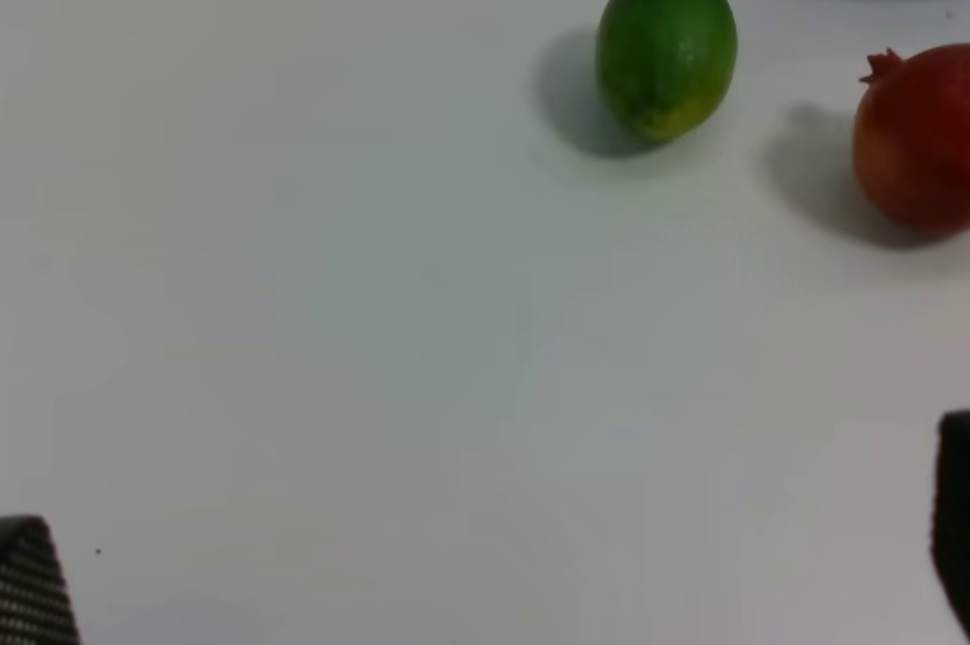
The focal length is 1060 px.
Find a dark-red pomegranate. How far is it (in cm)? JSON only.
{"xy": [955, 122], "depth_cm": 39.5}
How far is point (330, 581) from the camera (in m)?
0.355
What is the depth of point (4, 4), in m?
0.560
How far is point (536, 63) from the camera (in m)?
0.523
